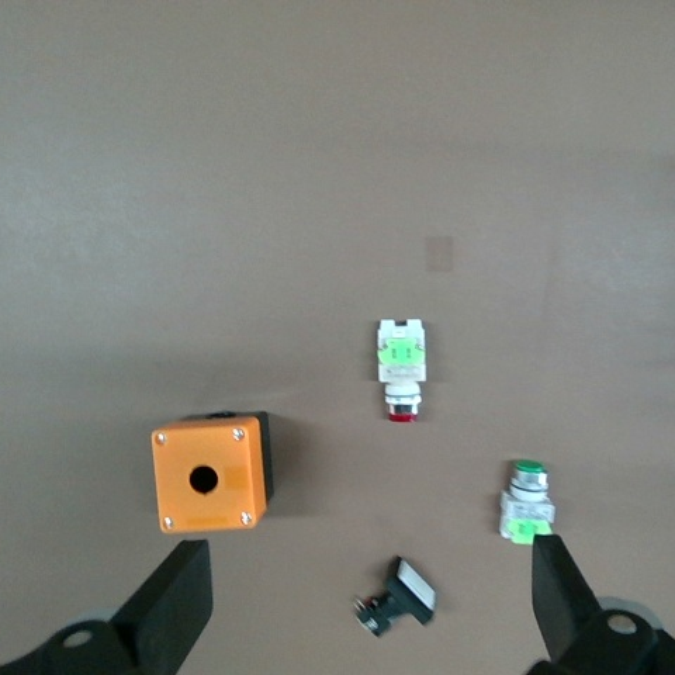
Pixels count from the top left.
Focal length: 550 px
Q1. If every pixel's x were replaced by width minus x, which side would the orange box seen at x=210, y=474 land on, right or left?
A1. Right.

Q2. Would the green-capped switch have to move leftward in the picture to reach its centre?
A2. Yes.

